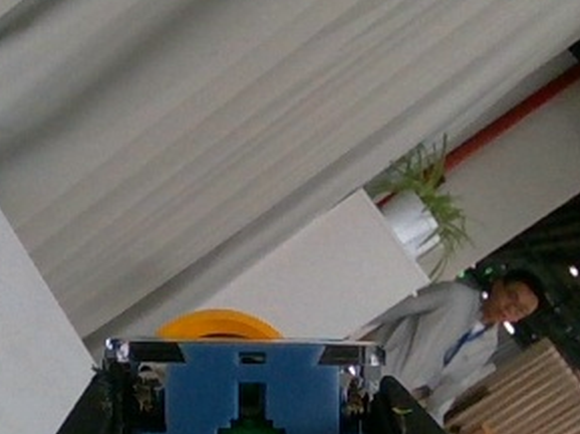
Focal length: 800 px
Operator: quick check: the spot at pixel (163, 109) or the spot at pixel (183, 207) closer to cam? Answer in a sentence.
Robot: Of the spot at pixel (163, 109) and the spot at pixel (183, 207), nearest the camera position is the spot at pixel (163, 109).
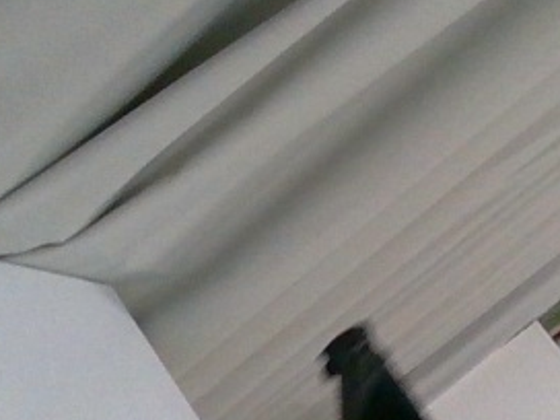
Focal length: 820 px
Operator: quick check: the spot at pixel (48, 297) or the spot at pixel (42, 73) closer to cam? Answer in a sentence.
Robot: Of the spot at pixel (48, 297) and the spot at pixel (42, 73), nearest the camera position is the spot at pixel (42, 73).
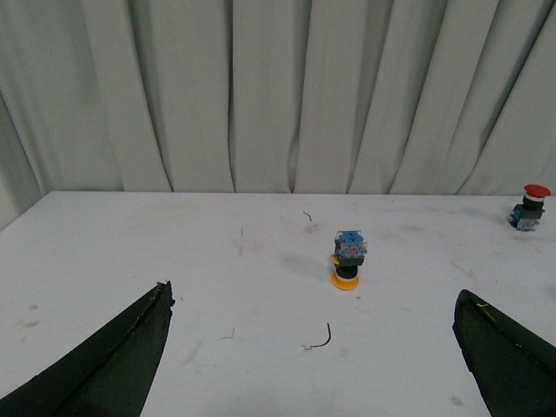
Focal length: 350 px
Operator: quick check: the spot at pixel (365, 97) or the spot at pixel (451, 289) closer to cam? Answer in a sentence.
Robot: Of the spot at pixel (365, 97) and the spot at pixel (451, 289), nearest the camera position is the spot at pixel (451, 289).
